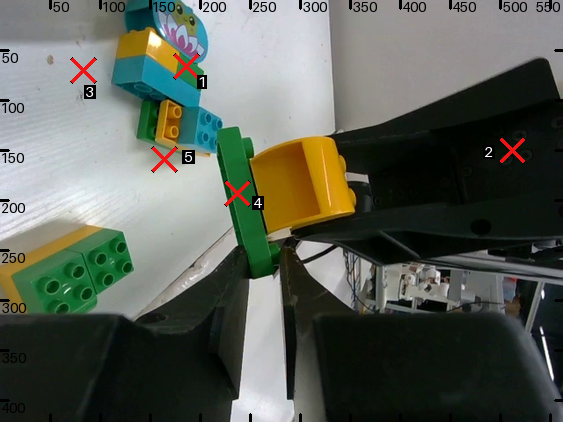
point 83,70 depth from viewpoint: 0.23 meters.
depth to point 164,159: 0.31 meters.
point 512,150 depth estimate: 0.17 meters.
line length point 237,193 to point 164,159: 0.20 meters.
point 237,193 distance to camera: 0.14 meters.
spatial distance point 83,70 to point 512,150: 0.27 meters.
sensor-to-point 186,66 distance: 0.28 meters.
